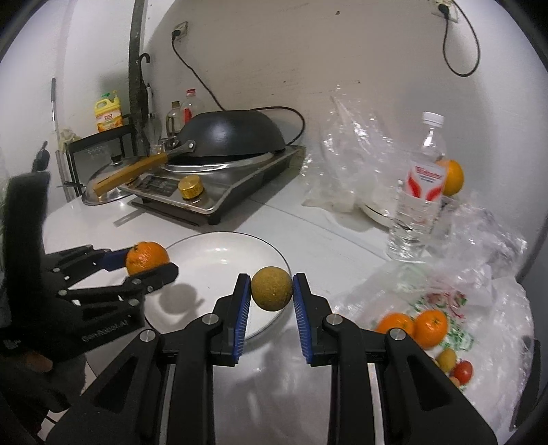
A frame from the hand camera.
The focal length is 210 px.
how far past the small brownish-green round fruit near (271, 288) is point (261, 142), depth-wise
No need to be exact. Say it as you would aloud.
Thirty-five centimetres.
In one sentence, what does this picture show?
A robot gripper holds an orange fruit over a white tabletop with a plate, a wok on a stove, a bottle and more fruit, while another robot arm holds a similar fruit at the left.
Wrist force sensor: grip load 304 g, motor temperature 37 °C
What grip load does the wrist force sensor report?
304 g
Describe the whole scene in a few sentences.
A black gripper reaches over a white table and holds a round orange fruit above it, near a white plate. Behind the plate, a dark wok with a wooden handle sits on a portable stove. To the right are a clear bottle, crumpled plastic and more fruit, and another black robot arm is at the left.
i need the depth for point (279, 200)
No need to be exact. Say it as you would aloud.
Forty-six centimetres.
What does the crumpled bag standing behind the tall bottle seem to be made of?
Clear plastic
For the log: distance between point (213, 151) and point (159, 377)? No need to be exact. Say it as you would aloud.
Forty-three centimetres.
